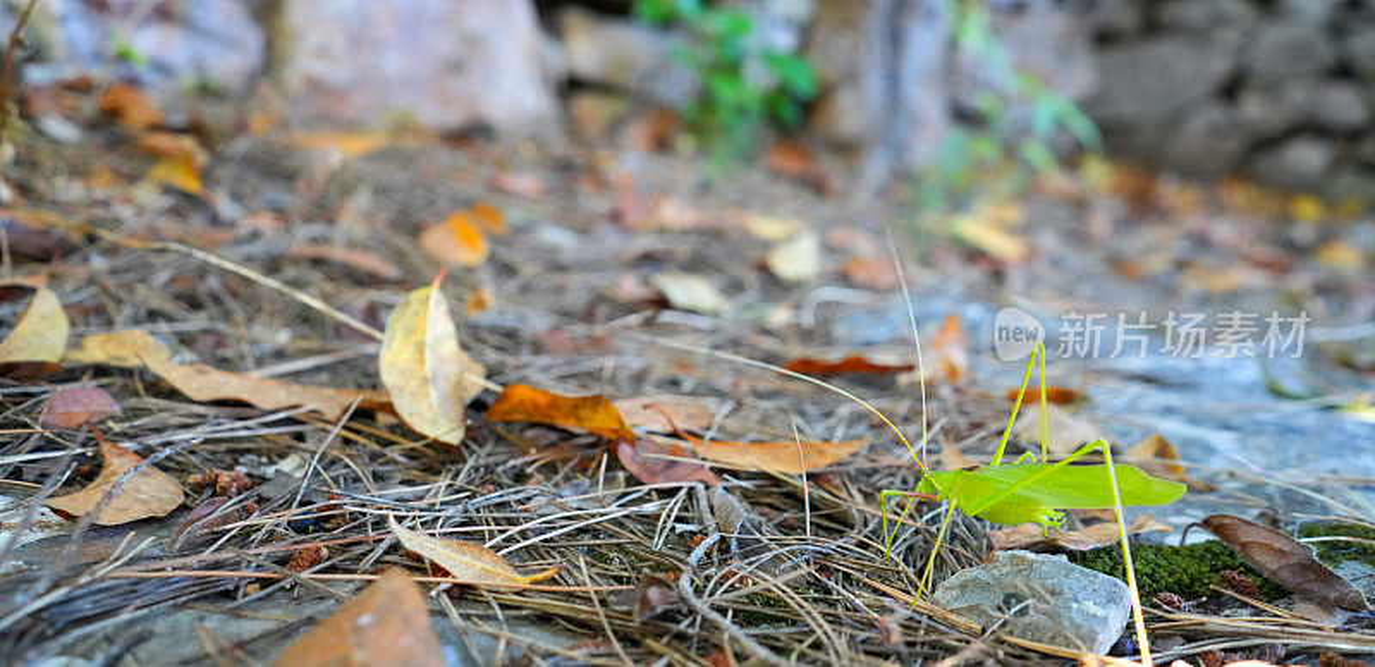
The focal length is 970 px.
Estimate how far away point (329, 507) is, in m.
0.153
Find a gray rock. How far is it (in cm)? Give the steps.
Location: (1042, 599)
Opposite edges: (941, 583), (1130, 616)
Size in the image = sqrt((1130 - 941)^2 + (616 - 583)^2) = 192 px
Physical size ≈ 2.8 cm
Depth = focal length * physical size / size in the image = 970 * 2.8 / 192 = 14.1 cm
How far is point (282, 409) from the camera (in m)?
0.182
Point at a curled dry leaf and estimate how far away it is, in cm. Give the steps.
Location: (217, 379)
Opposite edges: (76, 348), (382, 406)
Size in the image = sqrt((382 - 76)^2 + (406 - 348)^2) = 311 px
Physical size ≈ 5.9 cm
Depth = focal length * physical size / size in the image = 970 * 5.9 / 311 = 18.4 cm
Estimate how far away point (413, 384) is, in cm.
17.5
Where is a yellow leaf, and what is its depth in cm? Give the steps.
Location: (466, 559)
Opposite edges: (387, 525), (547, 578)
Size in the image = sqrt((547 - 387)^2 + (578 - 525)^2) = 169 px
Physical size ≈ 2.4 cm
Depth = focal length * physical size / size in the image = 970 * 2.4 / 169 = 13.8 cm
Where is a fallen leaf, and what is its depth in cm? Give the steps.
Location: (1073, 537)
Opposite edges: (990, 538), (1169, 528)
Size in the image = sqrt((1169 - 990)^2 + (538 - 528)^2) = 179 px
Physical size ≈ 3.0 cm
Depth = focal length * physical size / size in the image = 970 * 3.0 / 179 = 16.3 cm
